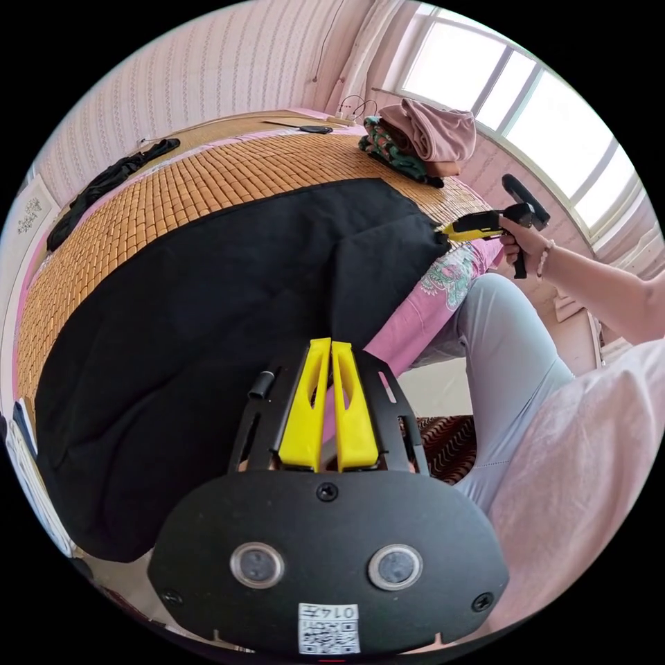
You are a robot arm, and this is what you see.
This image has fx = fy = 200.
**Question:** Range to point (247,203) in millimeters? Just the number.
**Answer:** 323

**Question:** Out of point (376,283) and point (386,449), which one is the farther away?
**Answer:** point (376,283)

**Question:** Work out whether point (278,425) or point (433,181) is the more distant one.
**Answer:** point (433,181)

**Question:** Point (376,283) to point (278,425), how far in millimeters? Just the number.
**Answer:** 264

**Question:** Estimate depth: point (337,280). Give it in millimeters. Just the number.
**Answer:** 269

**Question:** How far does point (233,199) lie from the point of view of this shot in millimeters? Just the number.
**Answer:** 335

